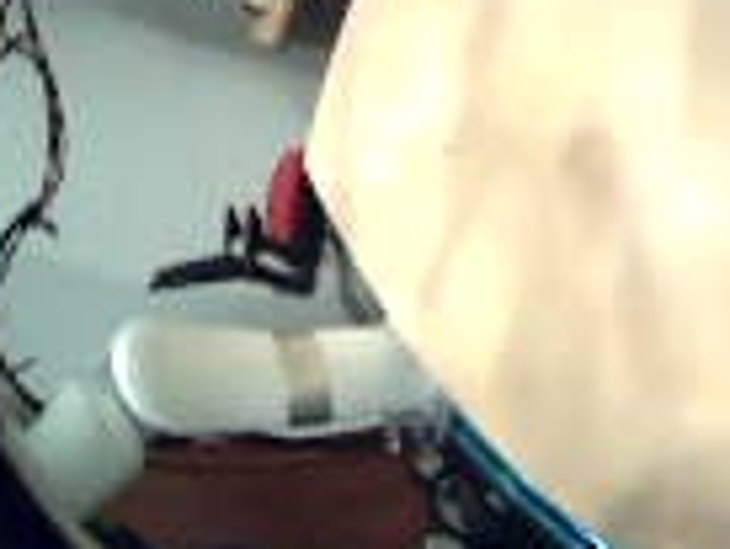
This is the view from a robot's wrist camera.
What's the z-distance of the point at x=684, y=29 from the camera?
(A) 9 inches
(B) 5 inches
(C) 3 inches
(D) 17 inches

B

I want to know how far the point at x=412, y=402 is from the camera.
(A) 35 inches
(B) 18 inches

B

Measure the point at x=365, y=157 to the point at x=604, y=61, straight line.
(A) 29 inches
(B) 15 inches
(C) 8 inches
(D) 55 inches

B

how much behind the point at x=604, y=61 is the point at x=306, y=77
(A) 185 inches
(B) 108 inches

B

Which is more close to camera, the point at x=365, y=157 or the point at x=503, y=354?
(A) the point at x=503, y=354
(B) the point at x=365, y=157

A

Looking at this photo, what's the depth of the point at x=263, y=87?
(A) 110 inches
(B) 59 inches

A

